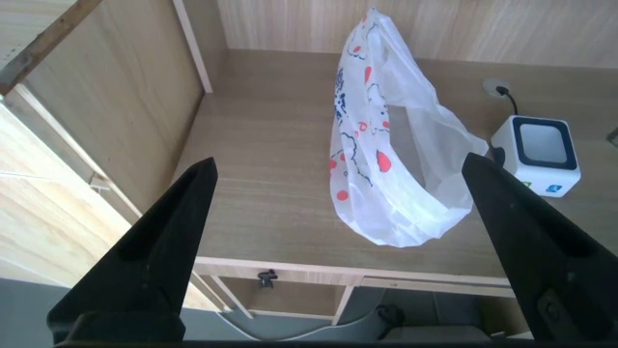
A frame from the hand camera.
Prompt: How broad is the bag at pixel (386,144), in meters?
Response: Just about 0.270 meters.

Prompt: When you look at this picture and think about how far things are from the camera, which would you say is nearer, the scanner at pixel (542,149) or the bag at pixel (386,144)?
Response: The bag is in front.

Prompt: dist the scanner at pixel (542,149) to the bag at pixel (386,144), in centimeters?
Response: Roughly 27.5 centimeters.

